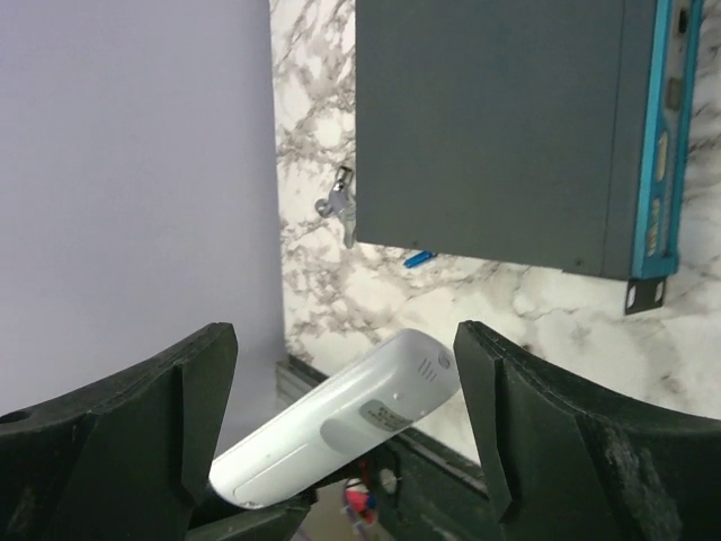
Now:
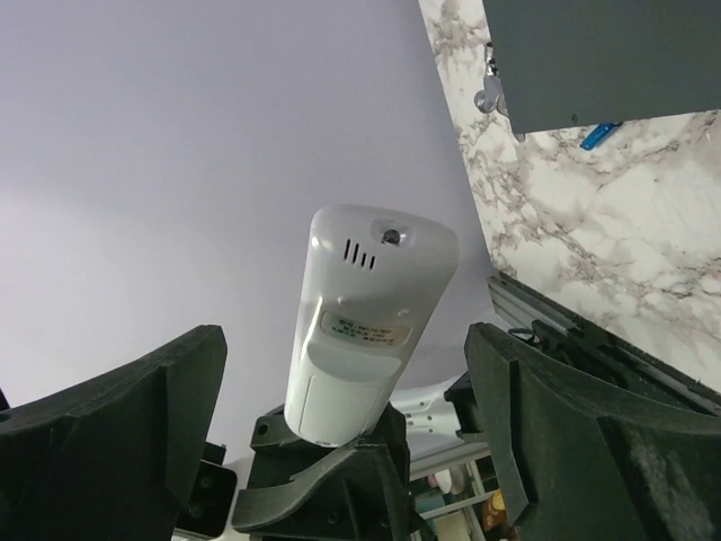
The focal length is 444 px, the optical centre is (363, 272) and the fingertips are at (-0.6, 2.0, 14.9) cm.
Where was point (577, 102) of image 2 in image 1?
[421, 232]
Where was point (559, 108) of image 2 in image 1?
[404, 233]
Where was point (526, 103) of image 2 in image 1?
[376, 222]
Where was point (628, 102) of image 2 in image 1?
[458, 242]
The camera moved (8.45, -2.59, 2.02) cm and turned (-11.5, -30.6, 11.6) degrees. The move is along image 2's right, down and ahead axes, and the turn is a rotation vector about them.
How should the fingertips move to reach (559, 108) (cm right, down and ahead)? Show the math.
Same point in image 1: (404, 233)
Lens distortion: small
Without the rotation = (404, 233) rotated by (11.5, 30.6, -11.6) degrees = (669, 80)
Shift in x = 669 − 559 = 110 px
Pixels from centre = 669 − 363 = 306 px
Depth = (focal length × move right − pixels from centre × move ahead) / shift = (444 × 8.45 − 306 × 2.02) / 110 = (3751.8 − 618.12) / 110 = 3133.68 / 110 = 28.5 cm
Right of the camera ≈ 12.7 cm
Down from the camera ≈ -10.7 cm
From the fingertips = (right, down, depth) − fingertips = (12.7, -10.7, 28.5) − (-0.6, 2.0, 14.9) = (13.3, -12.7, 13.6) cm
Between the fingers? no
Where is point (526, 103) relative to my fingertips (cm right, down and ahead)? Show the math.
Same point in image 1: (376, 222)
Lens distortion: small
Without the rotation = (376, 222) rotated by (11.5, 30.6, -11.6) degrees = (625, 79)
Shift in x = 625 − 526 = 99 px
Pixels from centre = 625 − 363 = 262 px
Depth = (focal length × move right − pixels from centre × move ahead) / shift = (444 × 8.45 − 262 × 2.02) / 99 = (3751.8 − 529.24) / 99 = 3222.56 / 99 = 32.6 cm
Right of the camera ≈ 12.1 cm
Down from the camera ≈ -12.5 cm
From the fingertips = (right, down, depth) − fingertips = (12.1, -12.5, 32.6) − (-0.6, 2.0, 14.9) = (12.7, -14.5, 17.7) cm
Between the fingers? no
